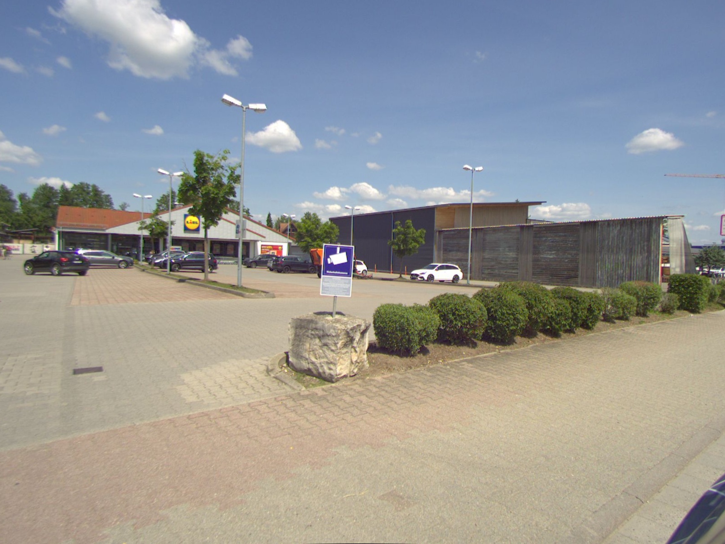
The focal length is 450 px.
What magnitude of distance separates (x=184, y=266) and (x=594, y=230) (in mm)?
32087

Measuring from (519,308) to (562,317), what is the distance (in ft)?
5.37

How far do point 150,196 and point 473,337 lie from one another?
40.8 metres

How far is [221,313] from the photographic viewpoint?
33.3ft

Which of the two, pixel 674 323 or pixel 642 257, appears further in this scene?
pixel 642 257

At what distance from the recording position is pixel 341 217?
214 feet

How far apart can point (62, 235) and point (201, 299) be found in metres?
47.5

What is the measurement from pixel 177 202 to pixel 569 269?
28986 millimetres

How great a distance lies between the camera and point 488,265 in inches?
1662

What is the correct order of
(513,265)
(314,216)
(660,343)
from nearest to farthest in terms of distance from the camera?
1. (660,343)
2. (513,265)
3. (314,216)

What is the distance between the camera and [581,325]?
9535mm

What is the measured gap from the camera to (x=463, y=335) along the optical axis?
709cm

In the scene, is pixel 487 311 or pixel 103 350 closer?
pixel 103 350

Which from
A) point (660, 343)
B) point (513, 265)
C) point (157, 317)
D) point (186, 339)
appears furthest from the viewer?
point (513, 265)

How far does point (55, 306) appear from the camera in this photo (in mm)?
10684

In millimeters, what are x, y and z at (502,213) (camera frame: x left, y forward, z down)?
(-16729, 53632, -6773)

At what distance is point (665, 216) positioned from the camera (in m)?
29.7

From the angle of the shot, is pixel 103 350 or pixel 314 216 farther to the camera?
pixel 314 216

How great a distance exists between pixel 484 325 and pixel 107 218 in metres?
59.3

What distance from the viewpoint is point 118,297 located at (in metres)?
13.3

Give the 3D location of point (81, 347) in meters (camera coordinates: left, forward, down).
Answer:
(4.07, 6.52, 1.06)

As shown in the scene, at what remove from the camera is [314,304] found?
40.9 feet

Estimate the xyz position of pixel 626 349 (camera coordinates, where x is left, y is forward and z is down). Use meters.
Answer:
(-4.47, 7.63, 1.26)
